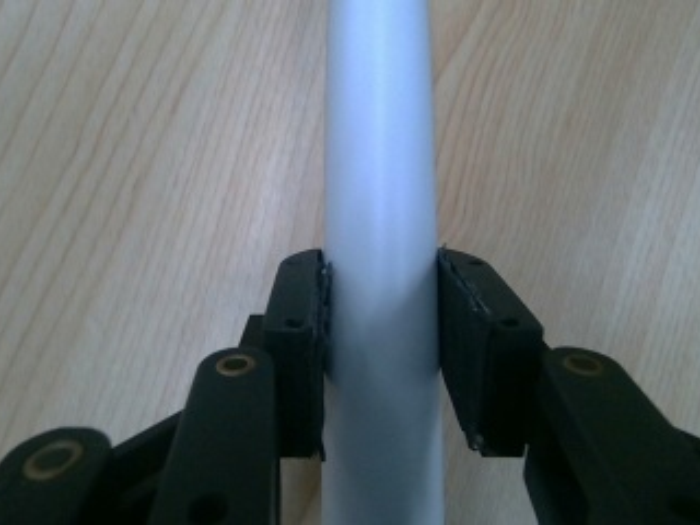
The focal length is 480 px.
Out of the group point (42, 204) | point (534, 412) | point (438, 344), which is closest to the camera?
point (534, 412)

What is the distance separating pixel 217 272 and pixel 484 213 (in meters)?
0.070

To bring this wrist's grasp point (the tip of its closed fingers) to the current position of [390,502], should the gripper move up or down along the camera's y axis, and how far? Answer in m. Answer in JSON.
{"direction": "down", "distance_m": 0.036}

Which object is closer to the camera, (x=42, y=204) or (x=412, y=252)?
(x=412, y=252)

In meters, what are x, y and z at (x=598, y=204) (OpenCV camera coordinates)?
(0.064, -0.015, 0.126)

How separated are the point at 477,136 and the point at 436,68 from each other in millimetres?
21

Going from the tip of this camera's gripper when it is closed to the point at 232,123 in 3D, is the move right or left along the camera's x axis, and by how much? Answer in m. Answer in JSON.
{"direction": "left", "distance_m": 0.035}

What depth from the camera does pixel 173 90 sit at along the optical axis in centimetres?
12.2

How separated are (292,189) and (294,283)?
43mm

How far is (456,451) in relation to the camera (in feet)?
0.383

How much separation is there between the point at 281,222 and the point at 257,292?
19mm

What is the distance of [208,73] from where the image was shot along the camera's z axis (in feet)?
0.403

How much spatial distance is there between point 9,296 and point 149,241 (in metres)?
0.037

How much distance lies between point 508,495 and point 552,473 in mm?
55

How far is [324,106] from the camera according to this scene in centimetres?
11.5

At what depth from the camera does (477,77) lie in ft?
0.417

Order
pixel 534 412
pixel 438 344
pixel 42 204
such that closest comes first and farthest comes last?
pixel 534 412 < pixel 438 344 < pixel 42 204

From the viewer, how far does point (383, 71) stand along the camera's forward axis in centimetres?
9.5

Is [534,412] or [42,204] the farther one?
[42,204]

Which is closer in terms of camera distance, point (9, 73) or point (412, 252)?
point (412, 252)

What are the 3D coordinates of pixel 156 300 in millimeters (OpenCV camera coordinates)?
(-48, 10, 116)

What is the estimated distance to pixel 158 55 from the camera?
4.83 inches

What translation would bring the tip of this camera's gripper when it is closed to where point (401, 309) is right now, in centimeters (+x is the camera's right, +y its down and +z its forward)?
(0.5, 0.1, -2.4)

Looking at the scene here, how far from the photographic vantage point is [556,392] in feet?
0.215

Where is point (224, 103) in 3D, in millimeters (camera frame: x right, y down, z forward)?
(-33, -41, 122)

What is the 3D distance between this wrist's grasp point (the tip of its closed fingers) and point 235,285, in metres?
0.034

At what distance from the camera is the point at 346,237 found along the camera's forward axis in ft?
0.304
